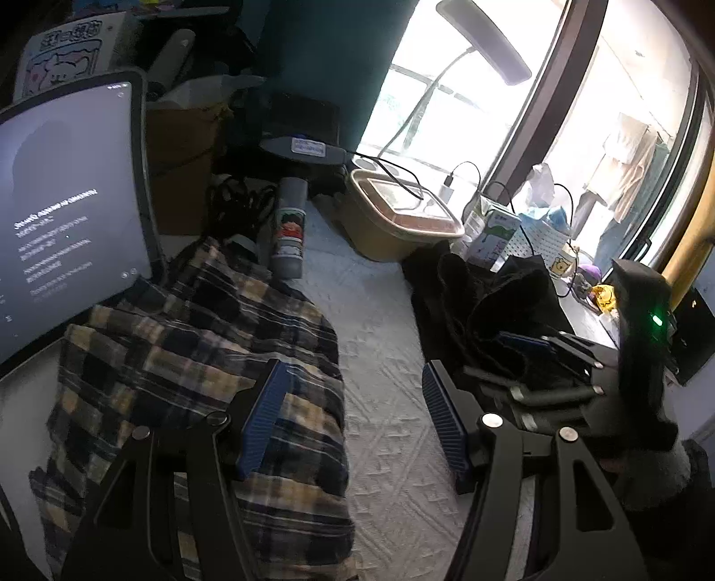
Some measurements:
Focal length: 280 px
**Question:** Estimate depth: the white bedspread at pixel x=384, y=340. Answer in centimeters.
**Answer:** 23.6 cm

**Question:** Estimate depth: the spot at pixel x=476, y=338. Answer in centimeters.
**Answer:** 25.1 cm

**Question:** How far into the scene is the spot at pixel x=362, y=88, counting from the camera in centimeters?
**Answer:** 25.3 cm

